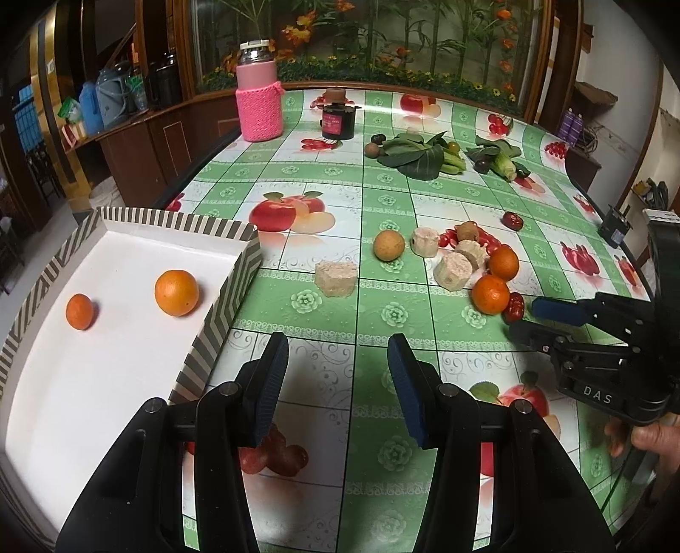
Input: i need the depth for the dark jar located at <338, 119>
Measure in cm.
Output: 37.9 centimeters
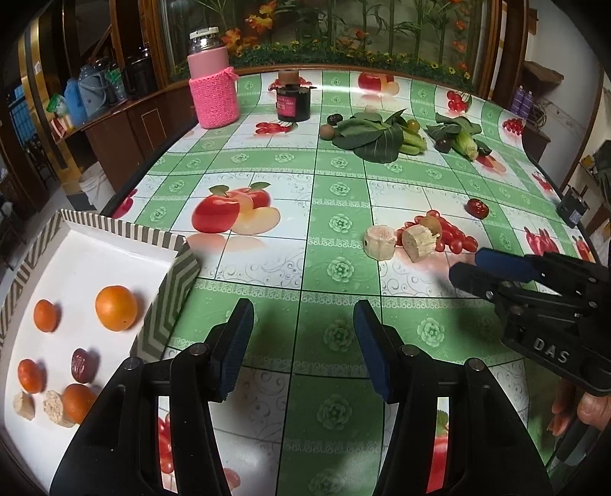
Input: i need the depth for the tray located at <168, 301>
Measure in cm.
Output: 13.4 centimeters
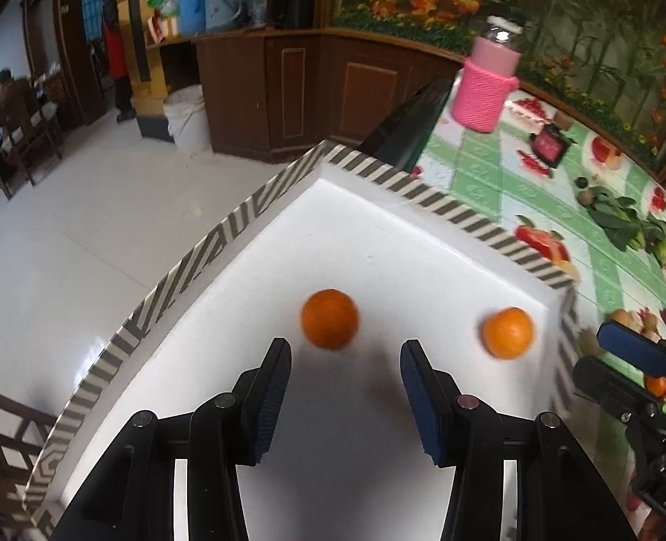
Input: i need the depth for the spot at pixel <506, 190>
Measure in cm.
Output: 28.3 centimeters
